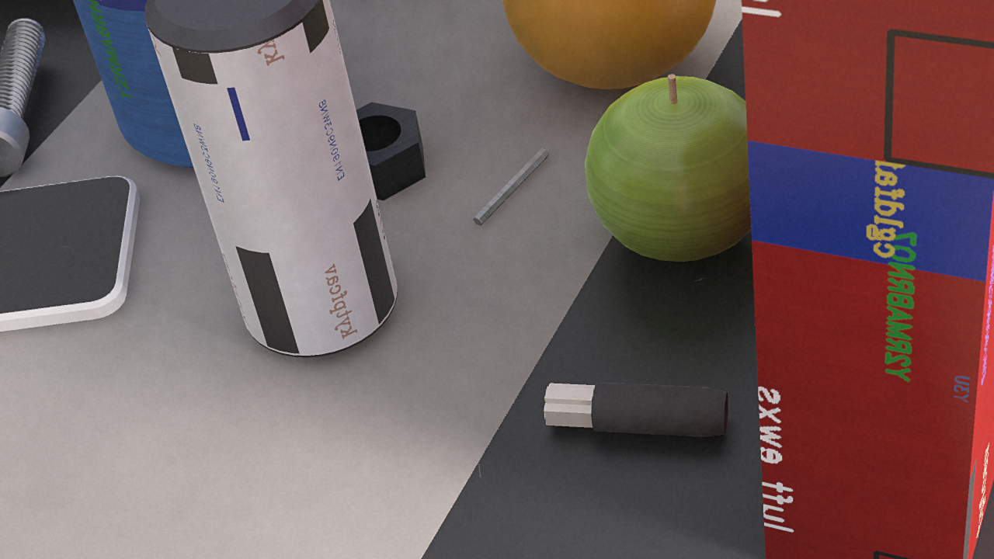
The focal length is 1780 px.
<question>If I'm looking through this camera, how far away is the plug at column 638, row 408 (millimetres)?</question>
<answer>~538 mm.</answer>
<question>Please compare the can at column 279, row 166 and the bolt at column 17, row 88 and say which is nearer to the camera.</question>
<answer>The can.</answer>
<question>Find the distance between the can at column 279, row 166 and the spot at column 598, row 210. (in millimetres)</question>
<answer>~113 mm.</answer>
<question>When you look at this photo, can you tell me which of the two, the spot at column 88, row 57 or the spot at column 6, row 286, is positioned farther away from the camera that took it?</question>
<answer>The spot at column 88, row 57.</answer>
<question>Work out which of the spot at column 1, row 129 and the spot at column 504, row 430 is closer to the camera.</question>
<answer>The spot at column 504, row 430.</answer>
